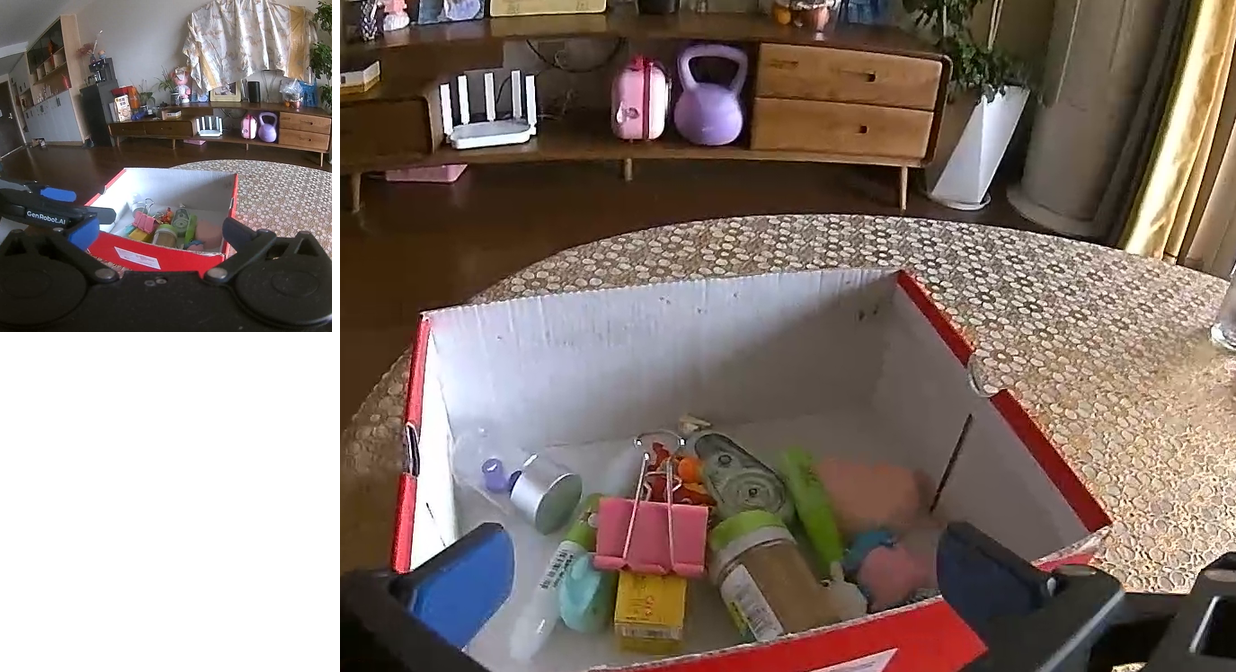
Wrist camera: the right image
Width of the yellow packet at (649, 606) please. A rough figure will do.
roughly 3 centimeters
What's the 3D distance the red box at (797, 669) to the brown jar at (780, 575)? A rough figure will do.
roughly 8 centimeters
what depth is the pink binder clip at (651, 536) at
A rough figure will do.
roughly 30 centimeters
